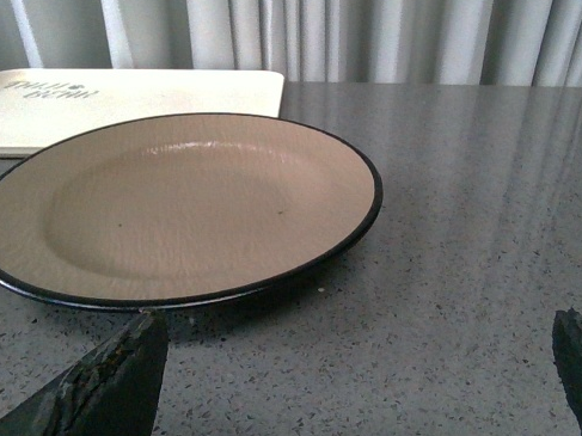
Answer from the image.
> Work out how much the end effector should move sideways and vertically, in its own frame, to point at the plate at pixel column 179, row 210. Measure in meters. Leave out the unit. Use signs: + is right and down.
-0.09, 0.08
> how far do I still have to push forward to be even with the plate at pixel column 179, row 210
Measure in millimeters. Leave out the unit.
192
